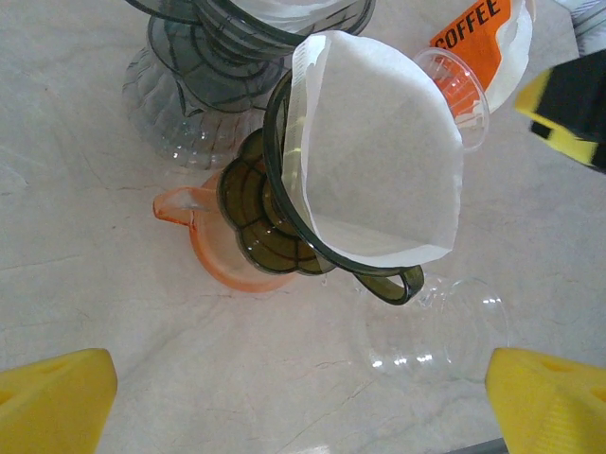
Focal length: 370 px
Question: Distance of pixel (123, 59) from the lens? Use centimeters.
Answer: ~29.3 cm.

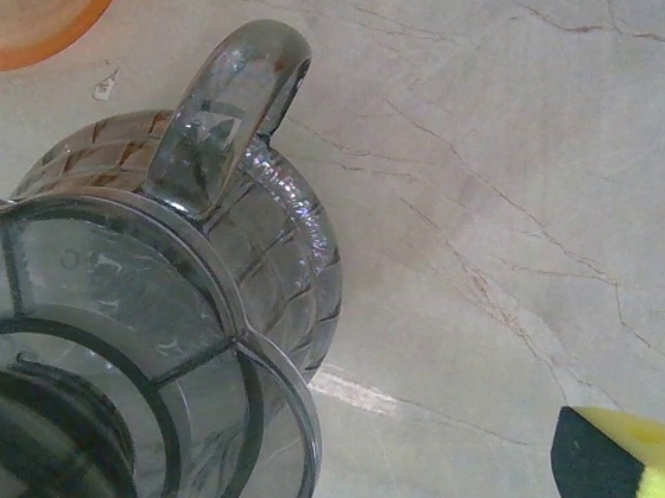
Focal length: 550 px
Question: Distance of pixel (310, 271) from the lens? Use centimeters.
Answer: ~15.9 cm.

